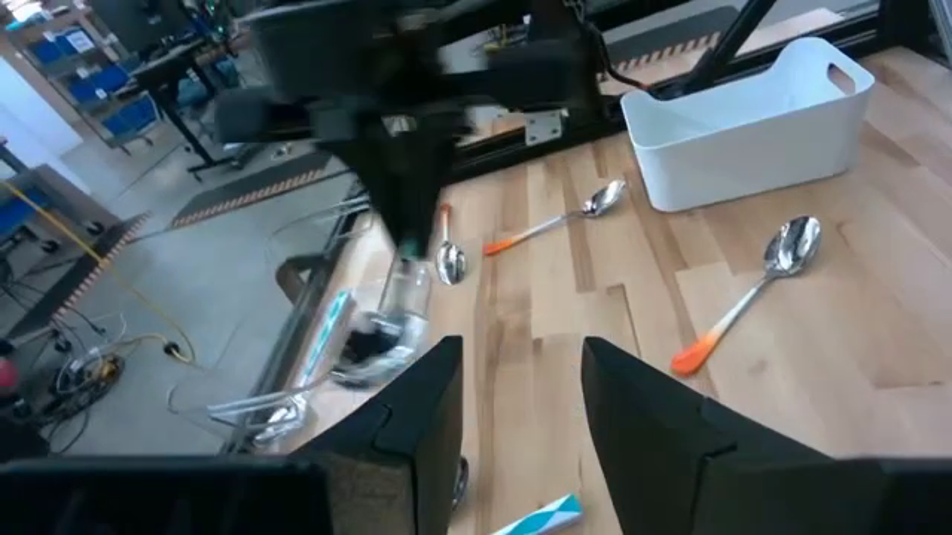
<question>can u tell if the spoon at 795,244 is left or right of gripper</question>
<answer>right</answer>
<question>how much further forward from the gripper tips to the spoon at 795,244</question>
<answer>~267 mm</answer>
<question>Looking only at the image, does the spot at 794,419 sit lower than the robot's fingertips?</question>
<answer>yes</answer>
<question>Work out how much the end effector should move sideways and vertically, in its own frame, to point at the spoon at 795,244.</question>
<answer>right 238 mm and down 53 mm</answer>
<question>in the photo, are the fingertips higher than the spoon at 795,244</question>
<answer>no</answer>
